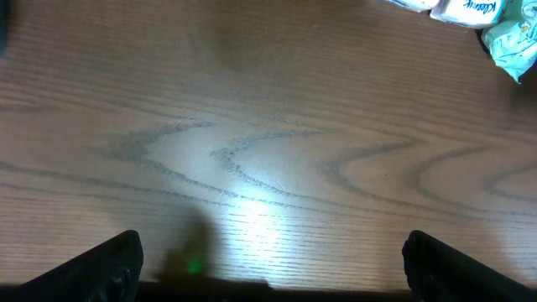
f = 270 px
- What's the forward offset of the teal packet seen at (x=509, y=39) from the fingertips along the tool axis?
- approximately 19.6 cm
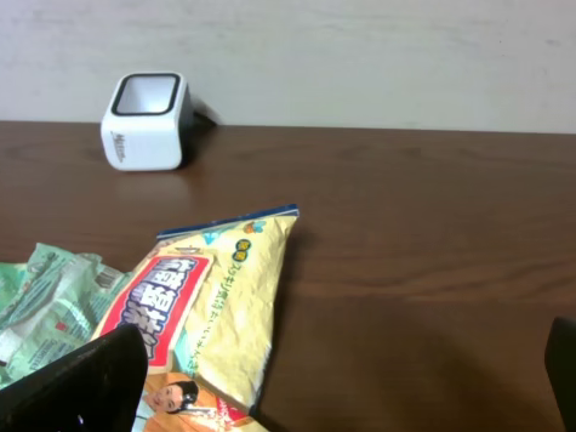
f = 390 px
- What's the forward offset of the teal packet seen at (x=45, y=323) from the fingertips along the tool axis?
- approximately 11.7 cm
